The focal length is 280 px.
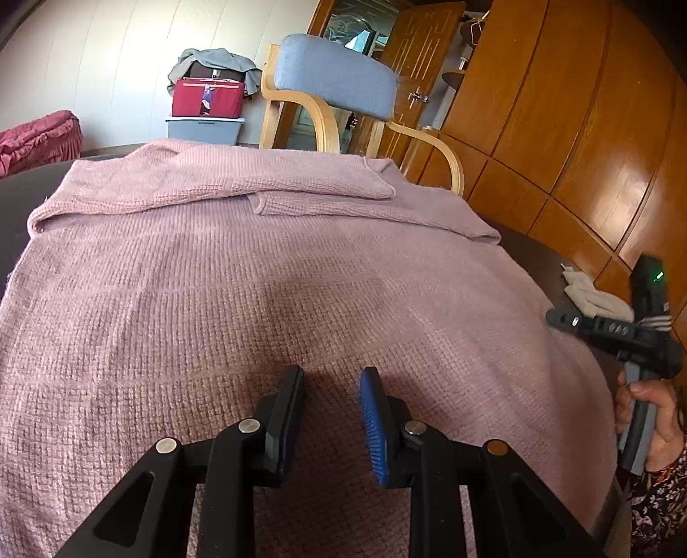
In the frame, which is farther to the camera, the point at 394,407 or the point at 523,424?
the point at 523,424

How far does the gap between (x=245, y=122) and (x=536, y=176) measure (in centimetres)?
216.2

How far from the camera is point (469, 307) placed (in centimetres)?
20.2

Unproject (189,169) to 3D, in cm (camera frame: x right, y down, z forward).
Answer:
(-14.6, -10.9, 22.3)

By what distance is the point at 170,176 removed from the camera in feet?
0.681

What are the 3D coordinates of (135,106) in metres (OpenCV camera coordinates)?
(-1.657, -1.463, 1.442)

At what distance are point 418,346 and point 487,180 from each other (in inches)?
53.40

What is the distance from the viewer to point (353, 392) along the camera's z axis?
117 mm

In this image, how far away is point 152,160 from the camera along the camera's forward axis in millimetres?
232

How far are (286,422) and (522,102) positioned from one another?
154.0cm

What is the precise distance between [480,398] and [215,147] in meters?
0.328

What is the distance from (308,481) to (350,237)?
0.597 feet

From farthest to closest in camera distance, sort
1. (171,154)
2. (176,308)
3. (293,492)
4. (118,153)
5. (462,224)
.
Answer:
(118,153) > (462,224) > (171,154) > (176,308) > (293,492)

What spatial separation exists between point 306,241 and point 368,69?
2.937ft

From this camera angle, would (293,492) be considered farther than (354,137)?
No

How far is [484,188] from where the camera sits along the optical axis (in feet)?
3.983

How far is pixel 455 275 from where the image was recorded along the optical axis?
237mm

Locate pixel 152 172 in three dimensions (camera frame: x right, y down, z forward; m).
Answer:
(-0.183, -0.109, 0.208)

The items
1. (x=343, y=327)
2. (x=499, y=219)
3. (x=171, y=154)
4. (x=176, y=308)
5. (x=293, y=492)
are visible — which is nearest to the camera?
(x=293, y=492)

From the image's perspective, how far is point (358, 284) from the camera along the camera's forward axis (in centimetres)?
18.1

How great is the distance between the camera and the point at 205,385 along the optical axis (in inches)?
3.82

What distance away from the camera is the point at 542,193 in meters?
0.945

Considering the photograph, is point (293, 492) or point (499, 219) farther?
point (499, 219)
